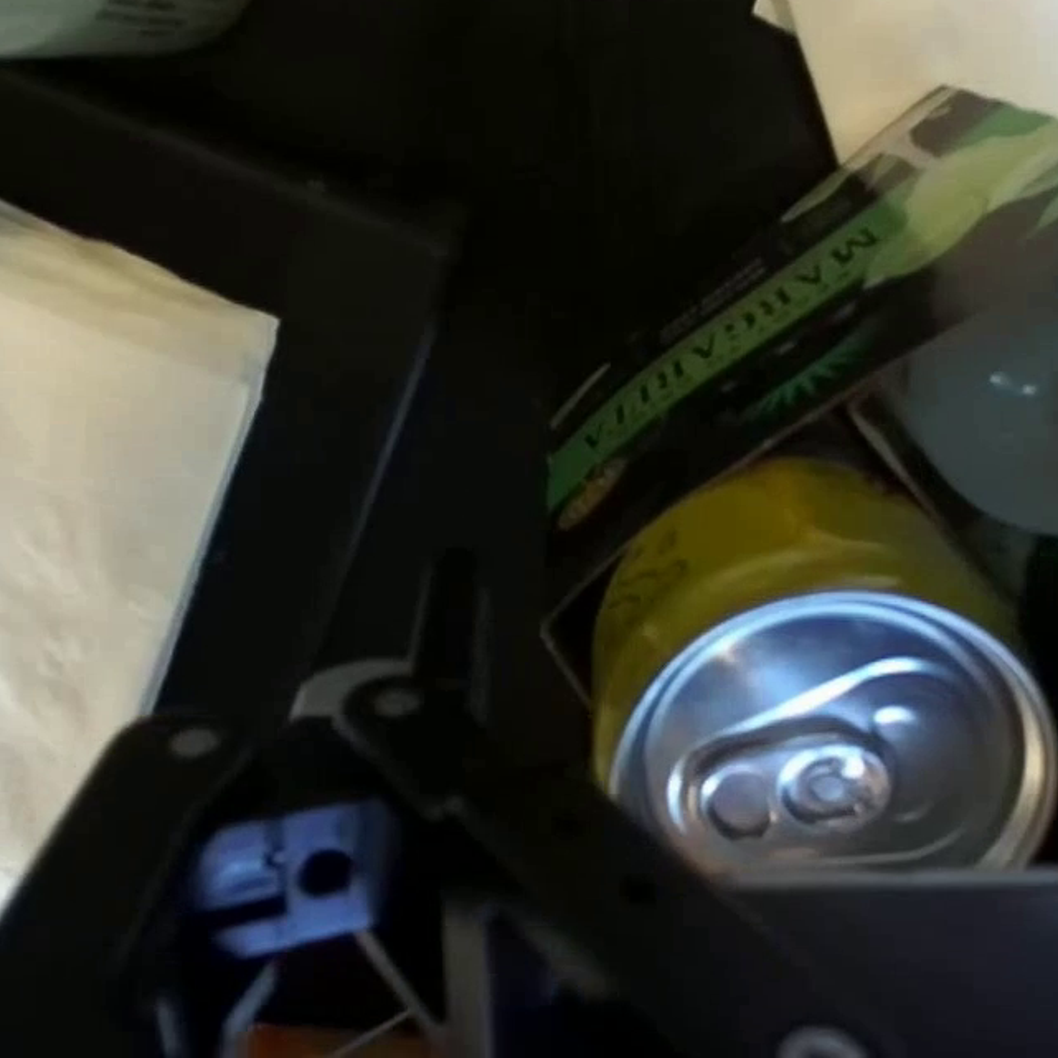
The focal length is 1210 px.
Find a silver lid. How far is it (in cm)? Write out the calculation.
Position in the image: (836, 738)
Endpoints: (623, 733), (1051, 726)
Apparent span = √((1051 − 623)² + (733 − 726)²) = 428 px
Physical span ≈ 5.1 cm
Distance from the camera = focal length × physical span ÷ apparent span = 1210 × 5.1 ÷ 428 = 14.4 cm
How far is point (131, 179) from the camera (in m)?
0.22
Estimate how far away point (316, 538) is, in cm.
24.9
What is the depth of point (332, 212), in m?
0.22
